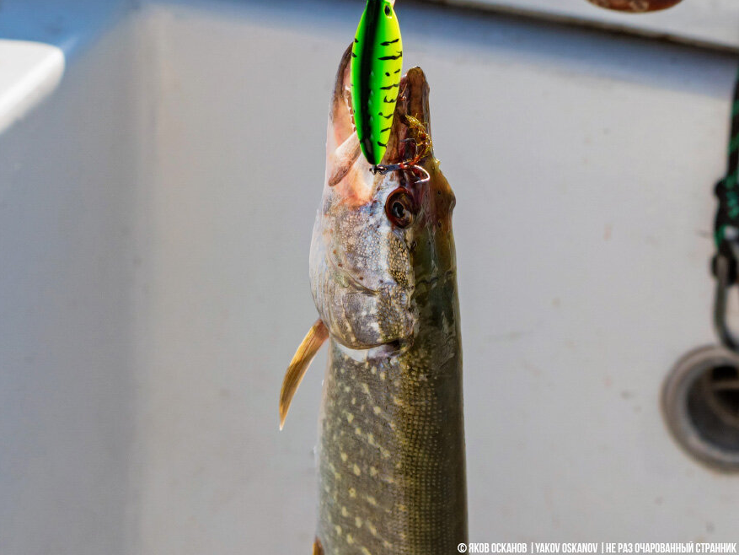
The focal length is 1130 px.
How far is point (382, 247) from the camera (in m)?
0.46
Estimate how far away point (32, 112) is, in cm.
60.3
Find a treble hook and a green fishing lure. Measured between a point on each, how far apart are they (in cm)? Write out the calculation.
Treble hook: pixel (408, 164), depth: about 43.2 cm
Green fishing lure: pixel (376, 76), depth: about 35.5 cm
Offset across the image: about 2.8 cm
Depth offset = 43.2 - 35.5 = 7.7 cm
Straight-line distance = sqrt(offset across the image^2 + depth offset^2) = sqrt(2.8^2 + 7.7^2) = 8.2 cm
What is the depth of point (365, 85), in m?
0.35
